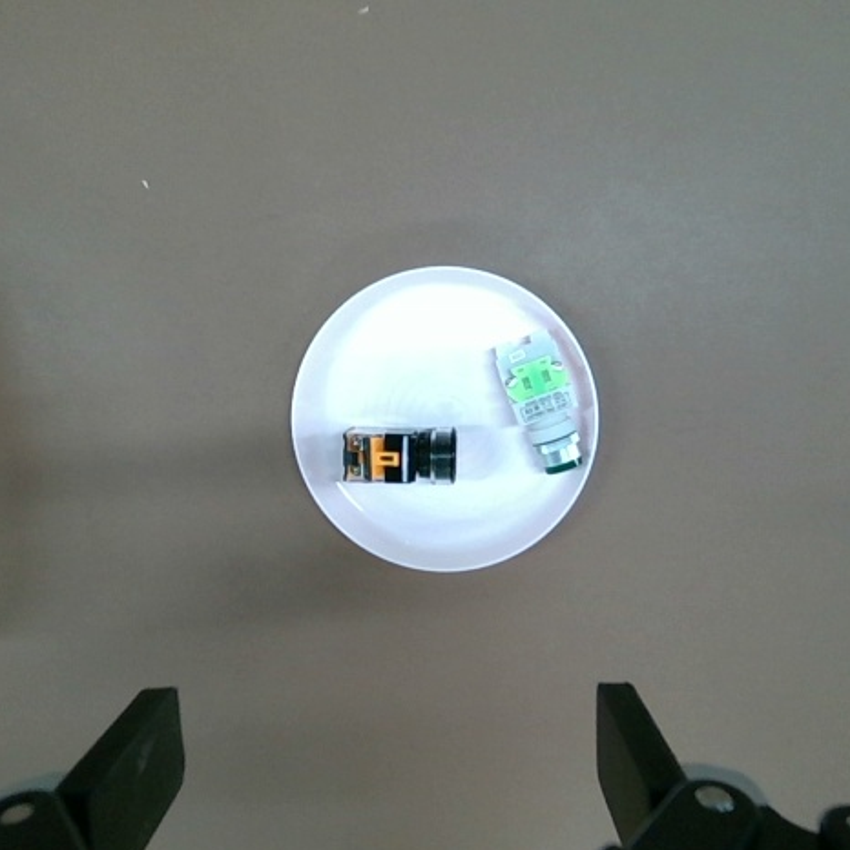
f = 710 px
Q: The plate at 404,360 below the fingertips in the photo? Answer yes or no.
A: No
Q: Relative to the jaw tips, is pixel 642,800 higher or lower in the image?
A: Lower
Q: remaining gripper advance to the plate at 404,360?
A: Approximately 0.282 m
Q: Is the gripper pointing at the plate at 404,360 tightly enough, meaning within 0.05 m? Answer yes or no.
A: No
